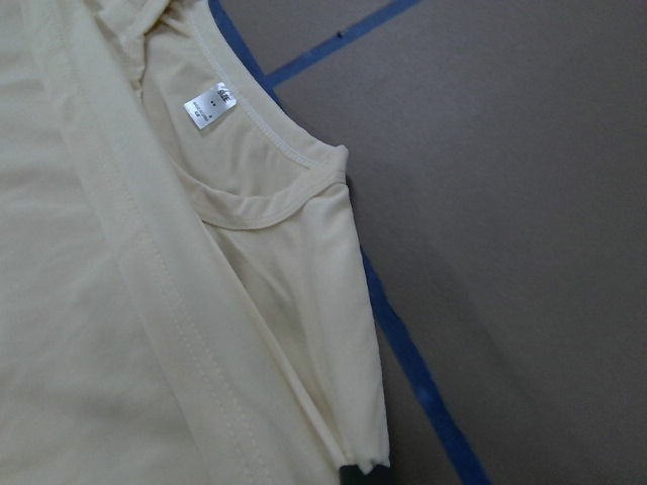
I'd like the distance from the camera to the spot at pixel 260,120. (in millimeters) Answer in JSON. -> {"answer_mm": 249}
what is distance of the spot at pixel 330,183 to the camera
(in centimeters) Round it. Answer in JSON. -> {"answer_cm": 22}
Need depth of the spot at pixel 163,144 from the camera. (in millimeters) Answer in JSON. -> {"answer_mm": 257}
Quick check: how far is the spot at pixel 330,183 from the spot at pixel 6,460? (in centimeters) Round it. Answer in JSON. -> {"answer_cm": 20}
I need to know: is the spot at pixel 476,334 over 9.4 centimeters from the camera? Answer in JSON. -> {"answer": true}
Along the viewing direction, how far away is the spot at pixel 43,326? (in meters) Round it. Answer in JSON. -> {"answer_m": 0.23}
